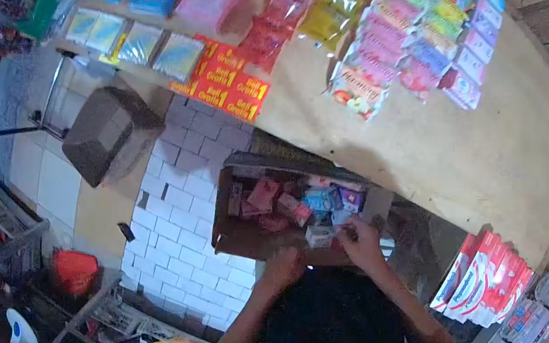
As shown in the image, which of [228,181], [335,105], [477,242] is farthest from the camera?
[228,181]

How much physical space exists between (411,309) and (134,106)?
1.36m

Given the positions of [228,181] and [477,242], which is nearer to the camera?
[477,242]

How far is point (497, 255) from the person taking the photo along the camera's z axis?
49.5 cm

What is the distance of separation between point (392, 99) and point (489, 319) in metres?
0.67

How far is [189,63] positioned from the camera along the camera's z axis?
0.44 meters

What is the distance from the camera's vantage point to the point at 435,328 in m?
0.34

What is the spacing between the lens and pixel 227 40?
0.44m

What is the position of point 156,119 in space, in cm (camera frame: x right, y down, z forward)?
(-59.5, -26.7, 124.7)

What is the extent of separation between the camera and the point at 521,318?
0.54 m

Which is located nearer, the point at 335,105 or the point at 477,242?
the point at 335,105

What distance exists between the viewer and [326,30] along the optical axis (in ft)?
1.37

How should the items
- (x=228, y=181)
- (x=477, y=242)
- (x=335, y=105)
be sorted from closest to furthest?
1. (x=335, y=105)
2. (x=477, y=242)
3. (x=228, y=181)

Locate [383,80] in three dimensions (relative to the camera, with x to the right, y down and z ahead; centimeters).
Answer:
(18.9, -16.6, 43.1)

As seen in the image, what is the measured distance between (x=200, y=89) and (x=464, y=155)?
570mm

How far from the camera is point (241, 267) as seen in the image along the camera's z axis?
1400mm

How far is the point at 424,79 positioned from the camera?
432 millimetres

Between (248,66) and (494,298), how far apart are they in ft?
2.75

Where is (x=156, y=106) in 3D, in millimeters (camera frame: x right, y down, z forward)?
(-598, -328, 1234)

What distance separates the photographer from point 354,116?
478mm

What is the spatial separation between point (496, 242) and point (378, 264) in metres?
0.36

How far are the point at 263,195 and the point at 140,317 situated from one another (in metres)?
1.08
